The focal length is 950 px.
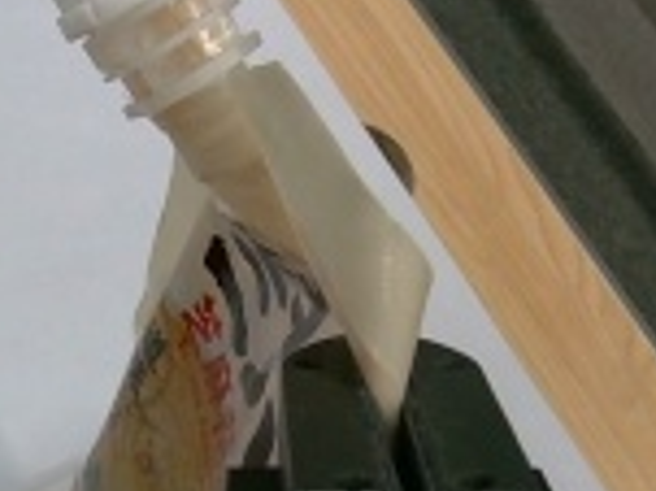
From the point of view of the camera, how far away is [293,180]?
10.0cm

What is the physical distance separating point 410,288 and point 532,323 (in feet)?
1.147

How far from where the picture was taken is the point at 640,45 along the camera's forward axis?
61.34 inches

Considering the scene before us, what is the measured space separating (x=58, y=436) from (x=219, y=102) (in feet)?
0.763

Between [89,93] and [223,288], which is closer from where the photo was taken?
[223,288]

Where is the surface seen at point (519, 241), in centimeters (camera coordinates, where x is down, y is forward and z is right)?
(-0.1, 45.6, 9.0)

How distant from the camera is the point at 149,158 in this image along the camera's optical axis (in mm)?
372

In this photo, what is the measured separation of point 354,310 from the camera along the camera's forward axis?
9.7 centimetres

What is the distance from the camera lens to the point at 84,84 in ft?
1.236

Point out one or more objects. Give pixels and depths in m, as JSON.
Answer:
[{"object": "spouted pouch", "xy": [210, 358], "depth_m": 0.143}]

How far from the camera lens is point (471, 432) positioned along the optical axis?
0.087 m

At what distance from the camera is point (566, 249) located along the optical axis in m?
0.466

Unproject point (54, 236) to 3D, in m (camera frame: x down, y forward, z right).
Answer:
(-0.003, 0.341, -0.099)

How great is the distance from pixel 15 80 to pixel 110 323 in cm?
10.5

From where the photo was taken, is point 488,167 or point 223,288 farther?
point 488,167

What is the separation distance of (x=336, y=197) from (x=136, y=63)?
26 millimetres

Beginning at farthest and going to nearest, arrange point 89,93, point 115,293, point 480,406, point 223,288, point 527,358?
point 527,358
point 89,93
point 115,293
point 223,288
point 480,406

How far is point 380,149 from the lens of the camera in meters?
0.446
